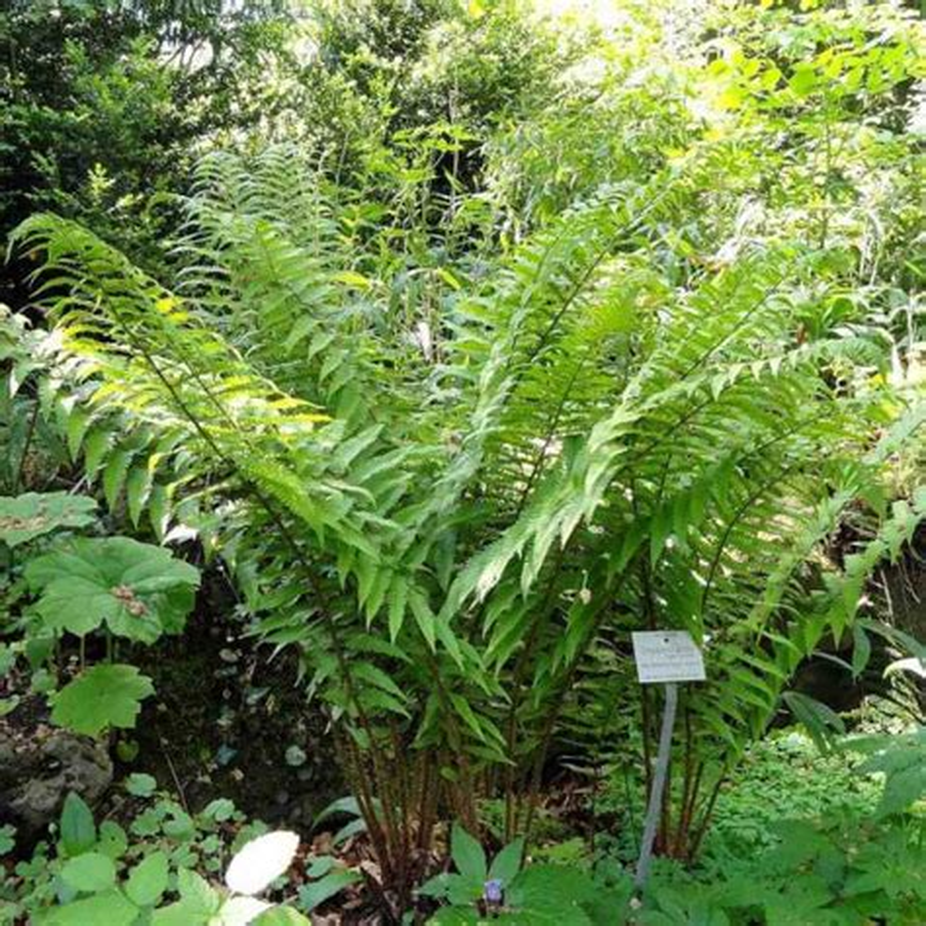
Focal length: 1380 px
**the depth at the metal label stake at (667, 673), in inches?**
73.5 in, roughly.

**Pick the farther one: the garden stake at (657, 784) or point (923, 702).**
It would be point (923, 702).

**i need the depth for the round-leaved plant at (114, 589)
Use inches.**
About 76.9 in from the camera.

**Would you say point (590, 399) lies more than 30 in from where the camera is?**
yes

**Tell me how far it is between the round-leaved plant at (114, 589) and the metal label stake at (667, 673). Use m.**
0.782 m

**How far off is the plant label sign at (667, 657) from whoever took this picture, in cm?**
188.3 cm, roughly.

